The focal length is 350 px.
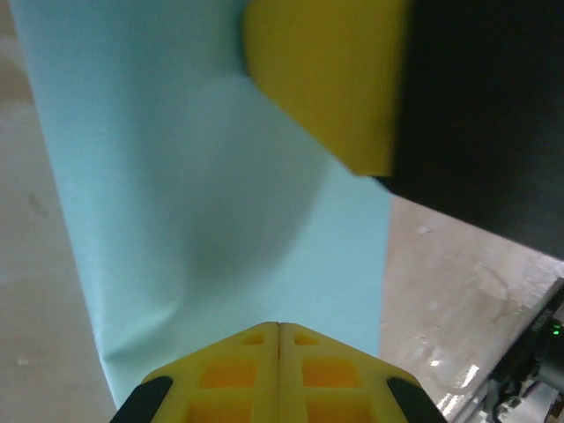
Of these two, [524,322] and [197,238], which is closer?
[197,238]

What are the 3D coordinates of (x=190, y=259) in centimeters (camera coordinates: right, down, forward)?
(-2.0, 1.0, 8.0)

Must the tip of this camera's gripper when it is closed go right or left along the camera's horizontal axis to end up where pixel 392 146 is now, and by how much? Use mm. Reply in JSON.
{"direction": "right", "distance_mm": 16}

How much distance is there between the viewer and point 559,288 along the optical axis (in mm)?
398

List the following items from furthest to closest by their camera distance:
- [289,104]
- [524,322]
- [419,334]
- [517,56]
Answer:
[524,322]
[419,334]
[289,104]
[517,56]

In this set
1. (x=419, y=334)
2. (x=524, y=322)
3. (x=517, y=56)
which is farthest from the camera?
(x=524, y=322)

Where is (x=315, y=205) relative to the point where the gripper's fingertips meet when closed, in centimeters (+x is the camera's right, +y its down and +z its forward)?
(1.0, -3.7, 0.6)

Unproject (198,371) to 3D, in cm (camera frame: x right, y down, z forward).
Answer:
(-1.5, 3.1, 6.7)

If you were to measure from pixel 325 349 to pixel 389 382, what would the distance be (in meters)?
0.016

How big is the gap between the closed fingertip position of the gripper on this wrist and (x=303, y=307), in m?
0.020

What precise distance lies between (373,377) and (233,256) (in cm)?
4.2

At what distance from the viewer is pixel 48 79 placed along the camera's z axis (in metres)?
0.054

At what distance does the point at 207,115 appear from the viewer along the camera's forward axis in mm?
72

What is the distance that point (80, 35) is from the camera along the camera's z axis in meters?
0.055

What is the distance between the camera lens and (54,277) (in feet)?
0.207

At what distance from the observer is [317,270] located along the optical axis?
4.32 inches

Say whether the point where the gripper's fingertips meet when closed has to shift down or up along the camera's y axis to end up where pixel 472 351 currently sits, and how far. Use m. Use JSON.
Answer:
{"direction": "down", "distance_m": 0.066}

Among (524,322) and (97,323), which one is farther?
(524,322)

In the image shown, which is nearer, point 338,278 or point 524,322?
point 338,278

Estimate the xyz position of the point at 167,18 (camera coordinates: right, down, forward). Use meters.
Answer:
(-0.019, -0.035, 0.062)

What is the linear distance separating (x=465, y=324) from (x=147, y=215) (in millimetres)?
223

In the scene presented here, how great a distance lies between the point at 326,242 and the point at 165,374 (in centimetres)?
6.1

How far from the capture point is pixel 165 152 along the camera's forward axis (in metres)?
0.069

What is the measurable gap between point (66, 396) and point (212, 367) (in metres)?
0.031

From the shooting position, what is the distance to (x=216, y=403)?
59mm

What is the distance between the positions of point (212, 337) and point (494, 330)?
267mm

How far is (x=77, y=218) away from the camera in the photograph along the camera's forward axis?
63mm
